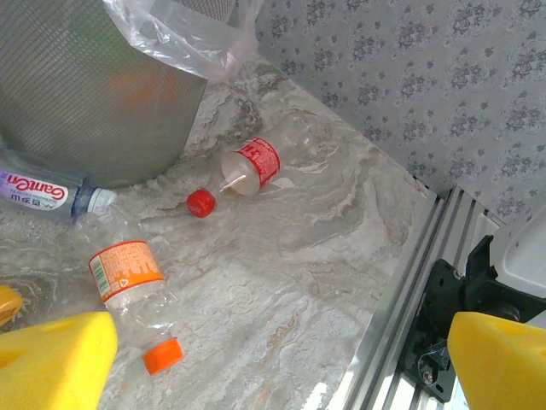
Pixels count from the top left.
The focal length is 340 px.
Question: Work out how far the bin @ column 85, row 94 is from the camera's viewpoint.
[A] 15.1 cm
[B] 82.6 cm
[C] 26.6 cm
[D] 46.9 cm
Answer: [C] 26.6 cm

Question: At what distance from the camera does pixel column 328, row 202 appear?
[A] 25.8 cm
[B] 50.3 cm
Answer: [B] 50.3 cm

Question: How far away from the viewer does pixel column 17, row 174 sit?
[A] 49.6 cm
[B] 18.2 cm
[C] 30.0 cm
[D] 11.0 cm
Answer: [C] 30.0 cm

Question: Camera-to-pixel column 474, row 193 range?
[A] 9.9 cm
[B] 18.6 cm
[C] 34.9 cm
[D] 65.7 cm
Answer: [D] 65.7 cm

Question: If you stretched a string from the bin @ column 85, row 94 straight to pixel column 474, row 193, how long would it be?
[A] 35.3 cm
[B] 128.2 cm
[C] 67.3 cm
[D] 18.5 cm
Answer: [C] 67.3 cm

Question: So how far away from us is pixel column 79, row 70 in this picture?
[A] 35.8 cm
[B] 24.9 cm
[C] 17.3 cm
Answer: [B] 24.9 cm

